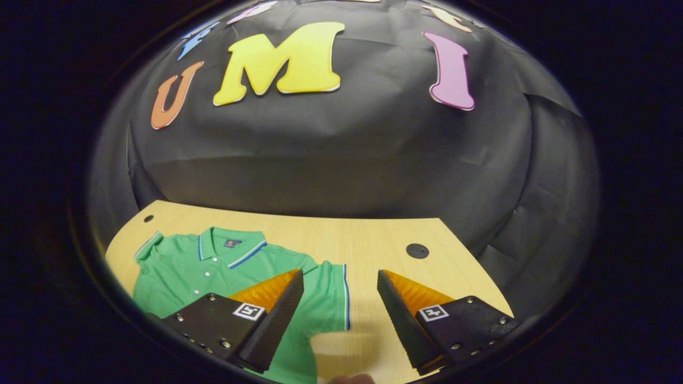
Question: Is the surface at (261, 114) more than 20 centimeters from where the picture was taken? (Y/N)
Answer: Y

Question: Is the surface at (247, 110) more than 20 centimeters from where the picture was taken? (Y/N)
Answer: Y

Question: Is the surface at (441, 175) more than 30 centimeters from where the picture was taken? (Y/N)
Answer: Y

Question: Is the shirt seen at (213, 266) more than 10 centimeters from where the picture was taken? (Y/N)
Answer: Y

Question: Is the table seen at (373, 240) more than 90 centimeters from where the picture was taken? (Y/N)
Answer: N

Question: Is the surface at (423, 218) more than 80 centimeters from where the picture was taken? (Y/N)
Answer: N

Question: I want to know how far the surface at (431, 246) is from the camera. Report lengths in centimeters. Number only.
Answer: 33.9

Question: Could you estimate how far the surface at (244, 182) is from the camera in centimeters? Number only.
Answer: 39.3

